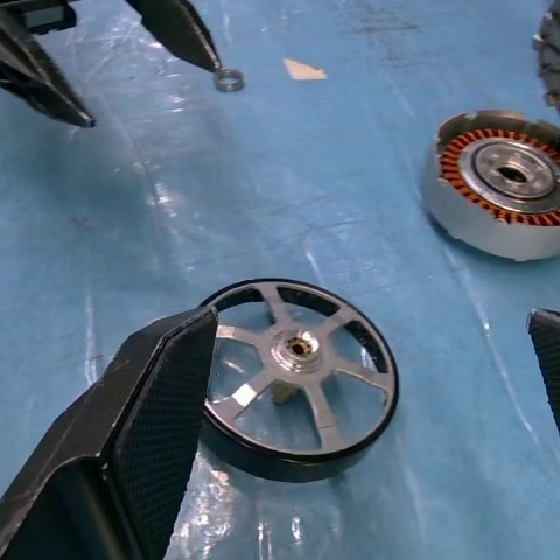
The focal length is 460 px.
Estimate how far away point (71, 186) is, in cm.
24.1
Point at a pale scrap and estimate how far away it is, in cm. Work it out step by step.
Location: (306, 70)
Endpoints: (286, 69), (321, 69)
Apparent span = 321 - 286 = 35 px
Actual span: about 2.6 cm
Distance from the camera = focal length * actual span / apparent span = 460 * 2.6 / 35 = 34.2 cm
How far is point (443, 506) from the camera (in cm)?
17.0
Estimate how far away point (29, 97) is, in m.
0.172
